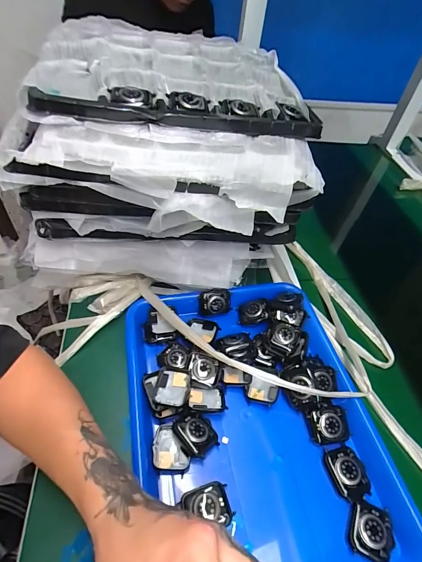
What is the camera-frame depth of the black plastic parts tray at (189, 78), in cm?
43.1
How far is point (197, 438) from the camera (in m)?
0.32
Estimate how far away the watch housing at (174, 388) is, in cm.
35.5
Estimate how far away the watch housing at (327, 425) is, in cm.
35.3
